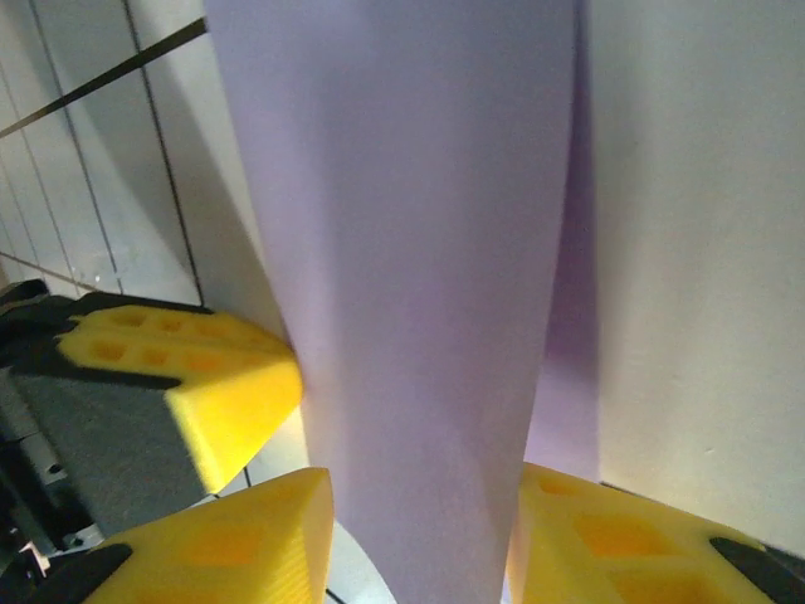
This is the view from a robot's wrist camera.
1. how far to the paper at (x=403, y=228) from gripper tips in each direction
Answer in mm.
left by 2; up by 40; forward by 33
